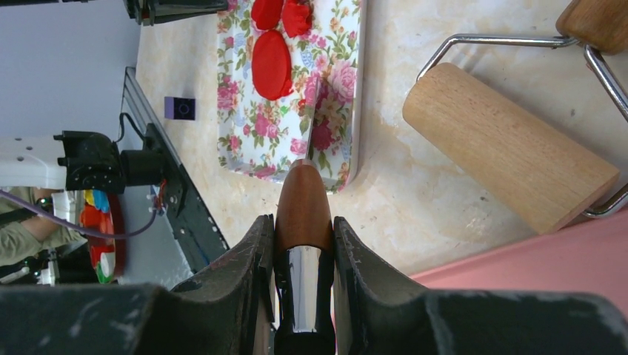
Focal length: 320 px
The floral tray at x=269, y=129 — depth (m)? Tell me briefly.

Somewhere near 0.333 metres.

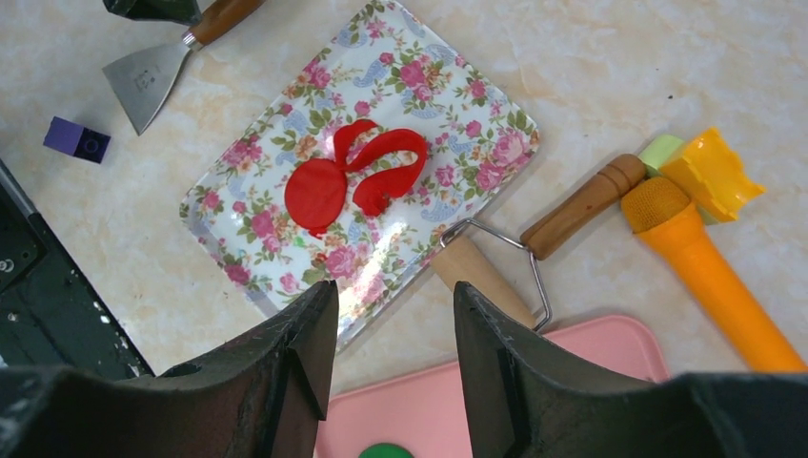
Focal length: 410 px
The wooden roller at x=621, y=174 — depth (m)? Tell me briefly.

Somewhere near 0.334 metres.

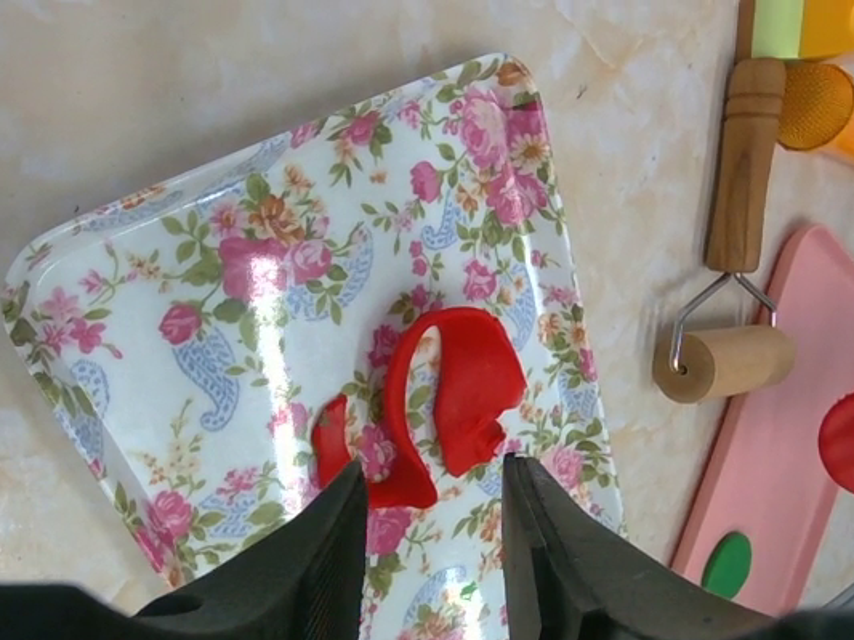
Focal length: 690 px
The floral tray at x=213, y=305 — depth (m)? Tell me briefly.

Somewhere near 0.232 metres.

